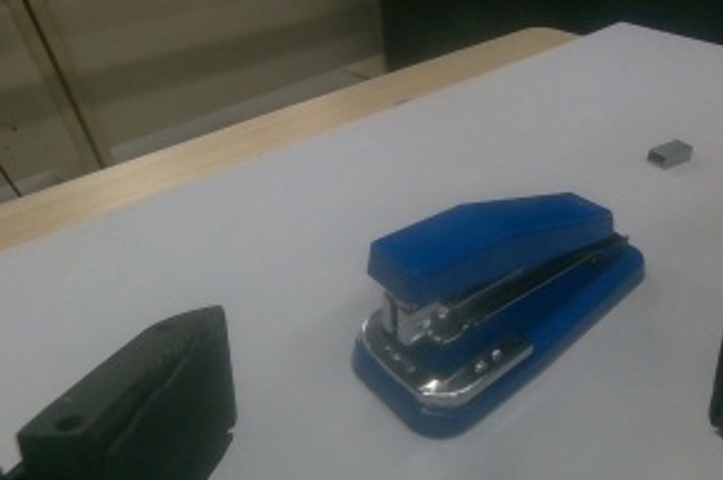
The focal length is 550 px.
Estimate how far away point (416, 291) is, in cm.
16.3
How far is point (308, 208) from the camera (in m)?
0.297
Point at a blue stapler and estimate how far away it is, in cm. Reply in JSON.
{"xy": [501, 276], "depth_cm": 18.9}
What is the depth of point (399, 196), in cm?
30.4
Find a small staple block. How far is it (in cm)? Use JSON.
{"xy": [671, 153], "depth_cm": 31.7}
